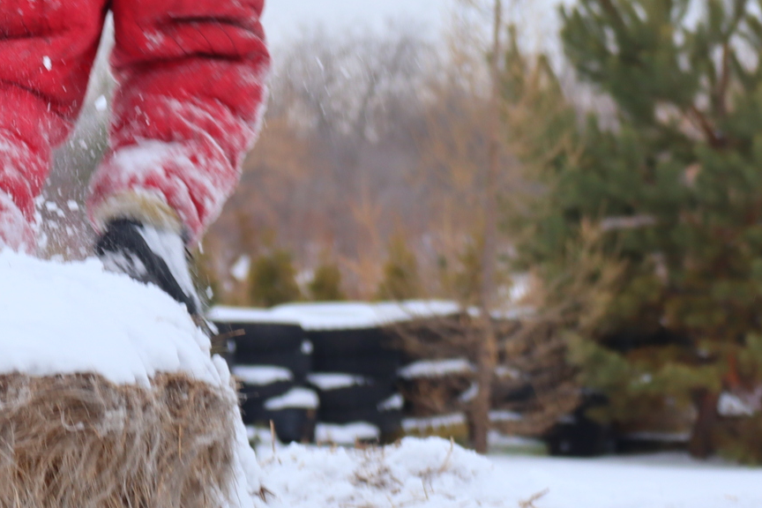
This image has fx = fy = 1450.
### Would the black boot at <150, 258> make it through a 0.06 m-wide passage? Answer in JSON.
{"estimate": false}

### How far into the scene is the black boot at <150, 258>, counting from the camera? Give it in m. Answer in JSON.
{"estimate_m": 3.046}

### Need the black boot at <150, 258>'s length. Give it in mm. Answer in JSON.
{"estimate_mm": 270}

